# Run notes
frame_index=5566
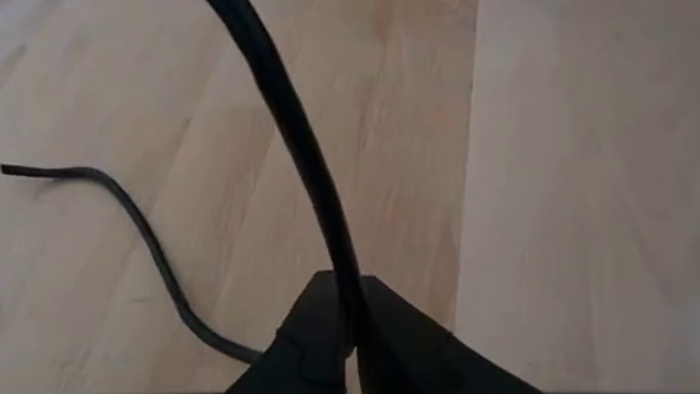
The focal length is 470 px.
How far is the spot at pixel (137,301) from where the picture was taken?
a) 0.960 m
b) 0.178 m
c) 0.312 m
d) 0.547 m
b
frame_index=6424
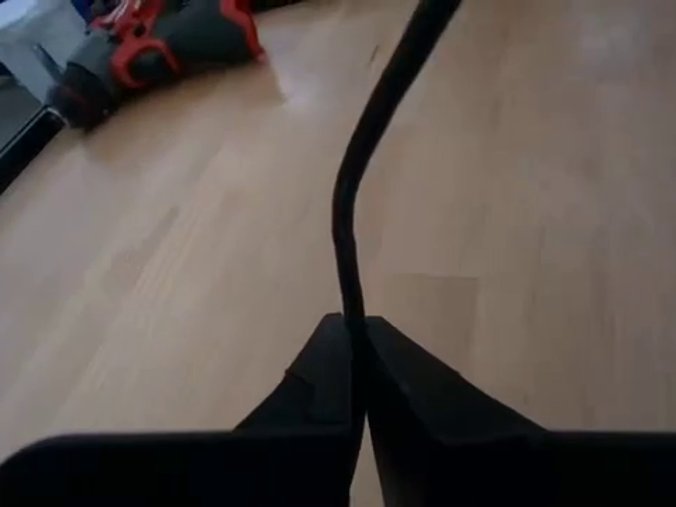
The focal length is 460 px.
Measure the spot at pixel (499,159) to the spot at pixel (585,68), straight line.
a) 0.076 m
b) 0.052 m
a
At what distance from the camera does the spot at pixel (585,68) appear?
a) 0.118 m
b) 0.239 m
b
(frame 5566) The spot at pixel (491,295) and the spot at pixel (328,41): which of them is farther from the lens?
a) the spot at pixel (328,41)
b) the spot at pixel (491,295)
a
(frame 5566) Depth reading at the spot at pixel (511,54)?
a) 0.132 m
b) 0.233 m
b
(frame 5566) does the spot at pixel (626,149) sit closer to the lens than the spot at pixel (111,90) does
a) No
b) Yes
b
